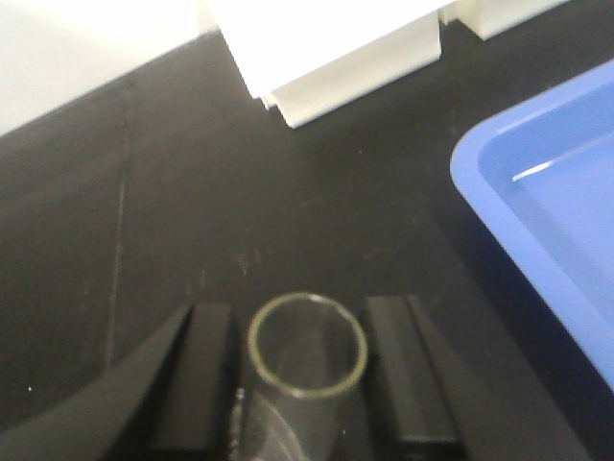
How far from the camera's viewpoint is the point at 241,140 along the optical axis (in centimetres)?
39.7

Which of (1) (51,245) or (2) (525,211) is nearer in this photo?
(2) (525,211)

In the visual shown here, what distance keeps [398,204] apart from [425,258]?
44 mm

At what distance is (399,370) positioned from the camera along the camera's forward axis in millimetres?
83

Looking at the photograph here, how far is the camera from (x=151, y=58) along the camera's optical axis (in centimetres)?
57.9

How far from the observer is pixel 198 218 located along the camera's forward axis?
1.156 feet

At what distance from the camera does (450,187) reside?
0.914 feet

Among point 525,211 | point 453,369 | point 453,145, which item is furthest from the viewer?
point 453,145

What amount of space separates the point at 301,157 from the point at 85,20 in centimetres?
35.4

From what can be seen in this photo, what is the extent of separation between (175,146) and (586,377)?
0.357 metres

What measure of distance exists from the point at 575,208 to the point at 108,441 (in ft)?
0.803

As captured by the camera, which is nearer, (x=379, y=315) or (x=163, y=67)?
(x=379, y=315)

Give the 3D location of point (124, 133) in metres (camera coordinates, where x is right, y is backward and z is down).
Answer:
(-0.180, -0.491, -0.081)

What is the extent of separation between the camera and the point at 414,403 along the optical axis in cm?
7.5

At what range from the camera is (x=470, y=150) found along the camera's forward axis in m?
0.252

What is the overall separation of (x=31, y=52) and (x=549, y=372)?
595 mm

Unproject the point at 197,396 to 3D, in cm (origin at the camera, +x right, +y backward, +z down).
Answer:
(-1.7, -7.9, 3.1)

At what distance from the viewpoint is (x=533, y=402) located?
0.631 feet

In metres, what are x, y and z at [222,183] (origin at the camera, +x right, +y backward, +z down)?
(-0.059, -0.369, -0.021)

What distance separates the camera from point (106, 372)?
0.293 meters

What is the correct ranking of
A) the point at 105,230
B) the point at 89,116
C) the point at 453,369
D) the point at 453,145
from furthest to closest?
the point at 89,116 > the point at 105,230 > the point at 453,145 > the point at 453,369

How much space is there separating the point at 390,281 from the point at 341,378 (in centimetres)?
17.0

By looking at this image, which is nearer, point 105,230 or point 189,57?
point 105,230
